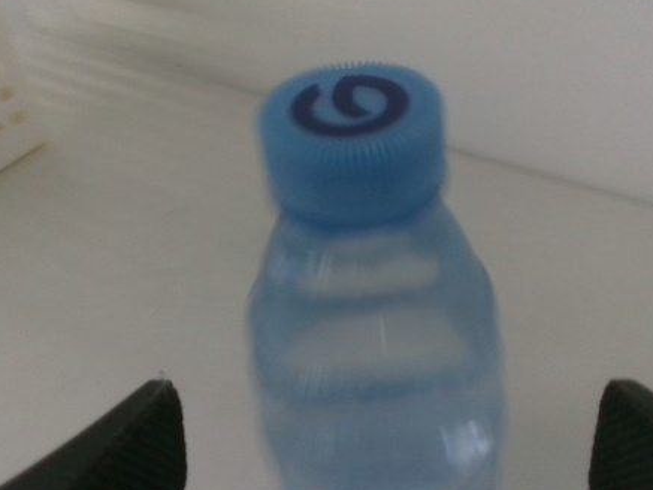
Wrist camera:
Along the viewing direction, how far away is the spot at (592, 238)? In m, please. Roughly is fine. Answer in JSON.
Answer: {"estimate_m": 0.33}
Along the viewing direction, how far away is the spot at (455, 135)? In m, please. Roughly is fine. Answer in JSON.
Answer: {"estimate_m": 0.40}
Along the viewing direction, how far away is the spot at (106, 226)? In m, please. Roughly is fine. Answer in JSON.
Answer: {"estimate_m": 0.37}
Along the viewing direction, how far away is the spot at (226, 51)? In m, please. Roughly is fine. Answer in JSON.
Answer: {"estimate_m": 0.47}
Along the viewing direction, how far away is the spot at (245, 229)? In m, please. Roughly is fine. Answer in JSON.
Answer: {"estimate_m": 0.36}
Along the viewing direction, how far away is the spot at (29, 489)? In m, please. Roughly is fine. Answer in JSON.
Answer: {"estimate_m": 0.08}
